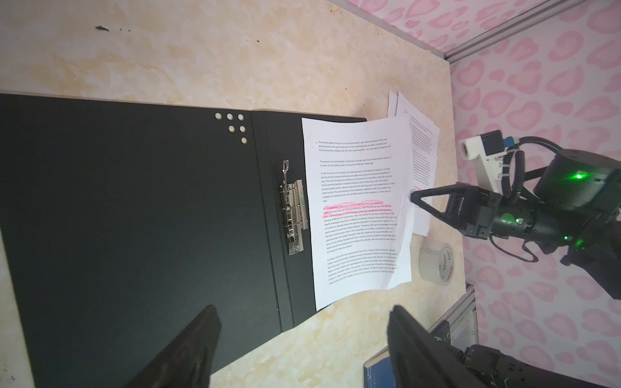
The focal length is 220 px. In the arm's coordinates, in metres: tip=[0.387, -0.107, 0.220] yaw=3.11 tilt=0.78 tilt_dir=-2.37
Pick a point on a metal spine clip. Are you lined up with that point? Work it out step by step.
Metal spine clip: pixel (294, 202)
Going straight down, the gripper lands at: (202, 249)
Error right in the picture ≈ 0.127 m
Error up in the picture ≈ 0.055 m
Picture right, in the arm's axes = (cos(yaw), sin(yaw)) = (cos(3.11), sin(3.11)) = (-1.000, 0.032)
Picture up, in the arm's axes = (-sin(yaw), cos(yaw)) = (-0.032, -1.000)
Move = error right × picture right + error up × picture up = 0.127 × (-1.000, 0.032) + 0.055 × (-0.032, -1.000) = (-0.129, -0.051) m
Target = tip + move = (0.387, -0.107) + (-0.129, -0.051) = (0.258, -0.158) m
Distance to move = √((-0.129)² + (-0.051)²) = 0.139 m
Lined up (within 0.02 m)? 0.139 ≥ 0.02, so no
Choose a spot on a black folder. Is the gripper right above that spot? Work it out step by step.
Black folder: pixel (143, 224)
Going straight down, the gripper lands at: (202, 249)
Error right in the picture ≈ -0.059 m
Error up in the picture ≈ 0.031 m
Picture right, in the arm's axes = (cos(yaw), sin(yaw)) = (cos(3.11), sin(3.11)) = (-1.000, 0.032)
Picture up, in the arm's axes = (-sin(yaw), cos(yaw)) = (-0.032, -1.000)
Move = error right × picture right + error up × picture up = -0.059 × (-1.000, 0.032) + 0.031 × (-0.032, -1.000) = (0.058, -0.033) m
Target = tip + move = (0.387, -0.107) + (0.058, -0.033) = (0.445, -0.140) m
Distance to move = √(0.058² + (-0.033)²) = 0.067 m
Lined up (within 0.02 m)? 0.067 ≥ 0.02, so no
